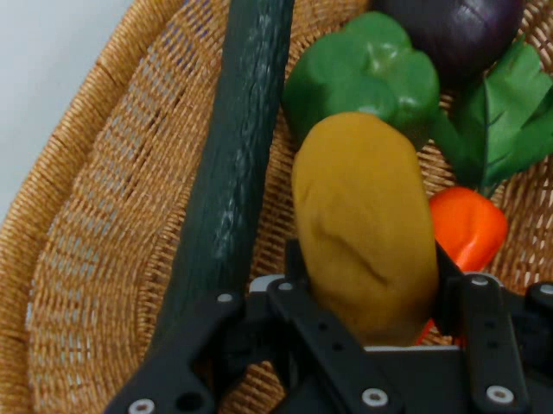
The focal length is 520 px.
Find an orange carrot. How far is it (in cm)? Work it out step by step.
Position in the image: (467, 229)
Endpoints: (440, 192), (493, 255)
Size in the image = sqrt((493 - 440)^2 + (255 - 192)^2) = 82 px
Actual size: about 3.9 cm
Distance = focal length * actual size / size in the image = 520 * 3.9 / 82 = 24.7 cm
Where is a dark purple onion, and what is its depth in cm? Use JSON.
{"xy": [448, 30], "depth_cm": 26.5}
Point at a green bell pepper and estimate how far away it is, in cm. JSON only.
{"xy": [362, 74], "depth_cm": 24.3}
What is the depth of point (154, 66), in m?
0.313
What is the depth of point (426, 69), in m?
0.245
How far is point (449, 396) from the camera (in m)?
0.105
